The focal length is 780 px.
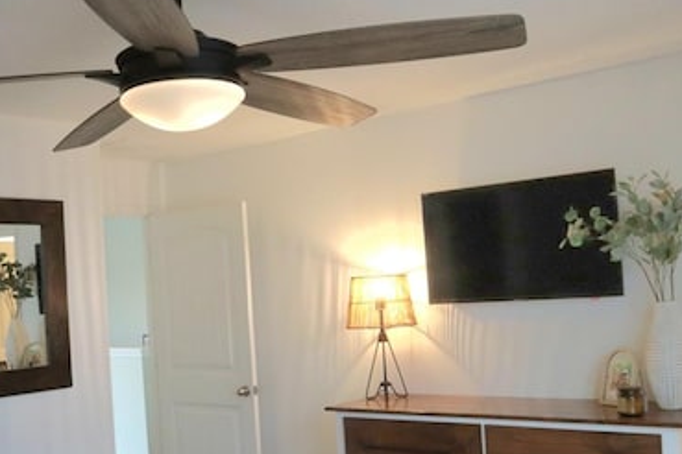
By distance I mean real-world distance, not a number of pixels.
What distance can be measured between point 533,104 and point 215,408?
8.12 feet

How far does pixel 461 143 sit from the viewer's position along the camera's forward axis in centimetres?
393

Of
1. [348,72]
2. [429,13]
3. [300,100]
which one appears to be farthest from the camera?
[348,72]

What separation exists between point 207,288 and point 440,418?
1.82m

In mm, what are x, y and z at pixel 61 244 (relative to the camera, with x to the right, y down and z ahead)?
(-1406, 87, 3831)

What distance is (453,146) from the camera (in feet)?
13.0

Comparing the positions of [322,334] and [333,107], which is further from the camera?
[322,334]

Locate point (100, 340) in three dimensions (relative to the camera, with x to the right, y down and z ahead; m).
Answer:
(-1.26, 0.59, 3.97)

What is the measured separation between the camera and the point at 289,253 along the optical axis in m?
4.56

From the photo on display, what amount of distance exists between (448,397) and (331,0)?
6.87 feet

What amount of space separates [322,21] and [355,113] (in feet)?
1.38

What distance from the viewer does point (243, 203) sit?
4.51 metres

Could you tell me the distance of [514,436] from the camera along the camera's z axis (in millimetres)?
3210

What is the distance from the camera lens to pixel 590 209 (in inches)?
138

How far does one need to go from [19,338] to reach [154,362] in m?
1.39

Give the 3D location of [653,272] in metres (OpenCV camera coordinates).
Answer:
(1.31, 0.20, 3.40)

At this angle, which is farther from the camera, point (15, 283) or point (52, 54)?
point (15, 283)

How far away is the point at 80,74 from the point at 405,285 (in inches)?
92.3

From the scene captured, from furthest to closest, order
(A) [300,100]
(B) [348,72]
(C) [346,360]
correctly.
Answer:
(C) [346,360], (B) [348,72], (A) [300,100]

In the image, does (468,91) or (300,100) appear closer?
(300,100)

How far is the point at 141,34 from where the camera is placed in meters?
1.67

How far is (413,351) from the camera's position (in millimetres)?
4047

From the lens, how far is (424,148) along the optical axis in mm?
4053
